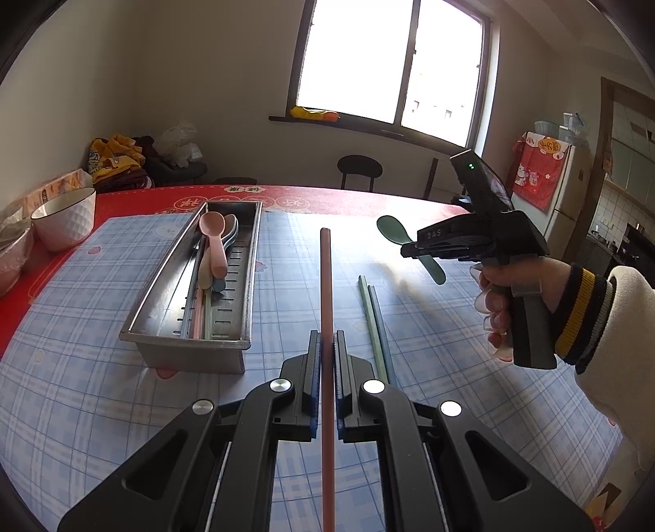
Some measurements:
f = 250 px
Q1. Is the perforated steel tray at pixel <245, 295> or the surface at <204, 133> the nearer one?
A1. The nearer one is the perforated steel tray at pixel <245, 295>.

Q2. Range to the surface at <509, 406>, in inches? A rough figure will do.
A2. 6 in or so.

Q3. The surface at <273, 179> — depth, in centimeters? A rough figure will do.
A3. About 126 cm.

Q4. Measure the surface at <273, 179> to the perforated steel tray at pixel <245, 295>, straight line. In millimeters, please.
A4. They're about 1212 mm apart.

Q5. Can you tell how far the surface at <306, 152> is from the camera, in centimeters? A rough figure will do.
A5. Looks like 123 cm.

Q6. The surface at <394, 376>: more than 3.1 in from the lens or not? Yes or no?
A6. yes

